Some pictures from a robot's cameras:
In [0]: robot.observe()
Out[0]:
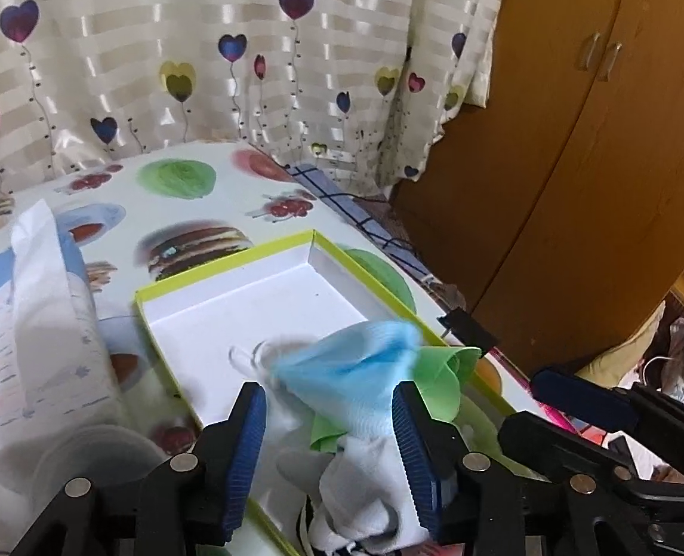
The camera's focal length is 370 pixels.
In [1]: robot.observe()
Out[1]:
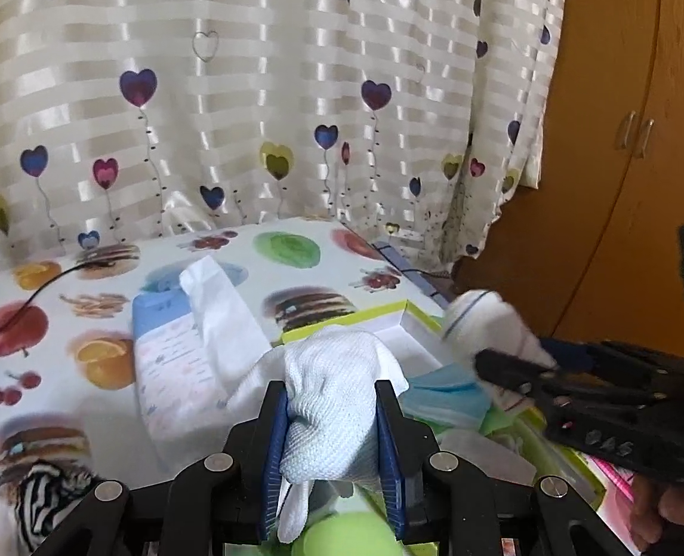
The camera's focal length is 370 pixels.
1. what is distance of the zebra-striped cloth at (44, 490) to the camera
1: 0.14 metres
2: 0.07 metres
1: 0.14 metres
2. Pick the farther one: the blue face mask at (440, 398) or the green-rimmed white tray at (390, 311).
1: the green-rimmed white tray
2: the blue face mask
1: the green-rimmed white tray
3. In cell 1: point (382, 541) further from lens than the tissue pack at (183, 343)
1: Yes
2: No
2: No
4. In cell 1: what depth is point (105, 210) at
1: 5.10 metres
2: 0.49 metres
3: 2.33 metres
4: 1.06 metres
2: 0.49 metres
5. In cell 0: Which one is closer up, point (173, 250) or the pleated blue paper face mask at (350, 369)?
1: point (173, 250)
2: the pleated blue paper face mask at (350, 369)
2: the pleated blue paper face mask at (350, 369)
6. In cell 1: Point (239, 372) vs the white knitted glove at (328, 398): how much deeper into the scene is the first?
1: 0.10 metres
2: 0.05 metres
1: 0.10 metres
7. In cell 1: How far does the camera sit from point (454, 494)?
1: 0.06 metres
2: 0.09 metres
1: 0.06 metres
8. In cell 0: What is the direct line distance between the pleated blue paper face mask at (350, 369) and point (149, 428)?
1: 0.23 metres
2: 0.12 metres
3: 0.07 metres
2: 0.12 metres
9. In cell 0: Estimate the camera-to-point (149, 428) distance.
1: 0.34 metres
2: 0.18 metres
2: 0.18 metres
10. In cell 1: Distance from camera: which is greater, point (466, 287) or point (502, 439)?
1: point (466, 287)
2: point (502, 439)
1: point (466, 287)
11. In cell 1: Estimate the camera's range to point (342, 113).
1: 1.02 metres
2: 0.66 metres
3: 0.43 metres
2: 0.66 metres
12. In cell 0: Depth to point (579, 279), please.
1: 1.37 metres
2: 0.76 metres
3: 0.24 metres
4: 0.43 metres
2: 0.76 metres
